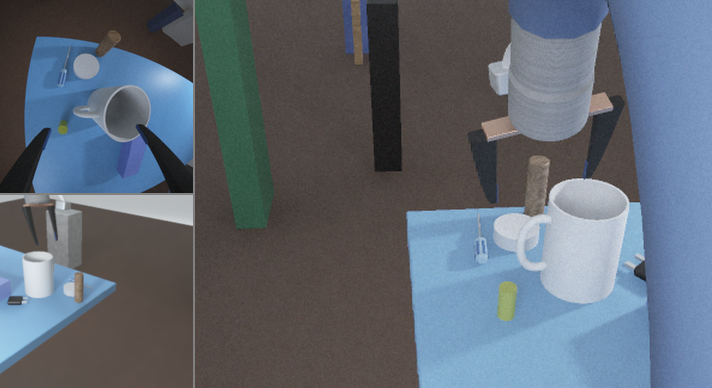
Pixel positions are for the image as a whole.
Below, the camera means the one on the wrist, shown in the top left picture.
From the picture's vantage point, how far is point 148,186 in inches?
14.10

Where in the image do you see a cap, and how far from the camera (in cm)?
(86, 66), 21.8 cm

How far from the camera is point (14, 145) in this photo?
0.94m

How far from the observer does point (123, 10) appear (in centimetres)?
130.9

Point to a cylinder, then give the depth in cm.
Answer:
(63,127), 19.0 cm

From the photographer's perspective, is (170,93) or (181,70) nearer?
(170,93)

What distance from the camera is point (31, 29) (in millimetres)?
943

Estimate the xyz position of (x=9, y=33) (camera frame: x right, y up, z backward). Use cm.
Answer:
(-117.3, 90.4, -84.7)

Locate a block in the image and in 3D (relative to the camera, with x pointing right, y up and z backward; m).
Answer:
(131,157), at (0.098, -0.161, -0.232)

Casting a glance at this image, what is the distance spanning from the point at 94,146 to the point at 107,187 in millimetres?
221

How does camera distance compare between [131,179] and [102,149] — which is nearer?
[102,149]

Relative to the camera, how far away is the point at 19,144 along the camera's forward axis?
0.96 m

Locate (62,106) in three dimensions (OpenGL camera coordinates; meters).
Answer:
(-0.079, -0.023, -0.226)

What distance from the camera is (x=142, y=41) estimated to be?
55.58 inches

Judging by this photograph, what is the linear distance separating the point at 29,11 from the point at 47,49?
1.58 metres

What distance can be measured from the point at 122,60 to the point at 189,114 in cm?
52.2

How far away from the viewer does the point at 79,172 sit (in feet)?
0.80

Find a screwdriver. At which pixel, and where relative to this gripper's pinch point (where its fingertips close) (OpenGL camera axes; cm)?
(63,73), offset (-7.0, 8.5, -10.3)

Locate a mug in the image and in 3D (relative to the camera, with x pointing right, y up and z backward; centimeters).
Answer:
[118,111], at (5.7, -3.8, -26.2)

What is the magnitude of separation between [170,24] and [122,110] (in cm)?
237.7

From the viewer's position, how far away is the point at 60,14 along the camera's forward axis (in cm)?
104.0

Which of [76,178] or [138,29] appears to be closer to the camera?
[76,178]
